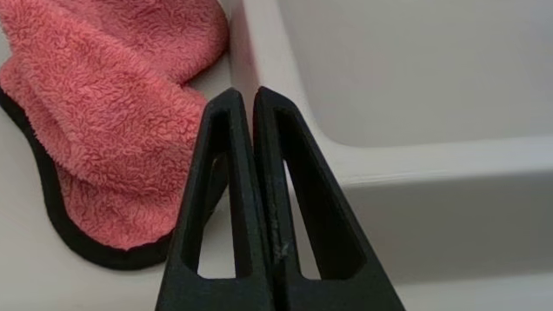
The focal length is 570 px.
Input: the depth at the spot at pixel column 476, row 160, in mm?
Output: Estimated at 177mm.
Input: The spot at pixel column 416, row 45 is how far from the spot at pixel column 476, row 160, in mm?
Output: Best guess: 248mm.
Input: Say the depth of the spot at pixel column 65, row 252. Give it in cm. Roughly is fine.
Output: It's 21cm away.
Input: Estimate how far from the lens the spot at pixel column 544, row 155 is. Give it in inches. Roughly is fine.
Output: Depth: 7in.
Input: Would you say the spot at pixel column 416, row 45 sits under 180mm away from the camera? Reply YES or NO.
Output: NO.
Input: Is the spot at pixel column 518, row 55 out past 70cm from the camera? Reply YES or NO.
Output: NO.
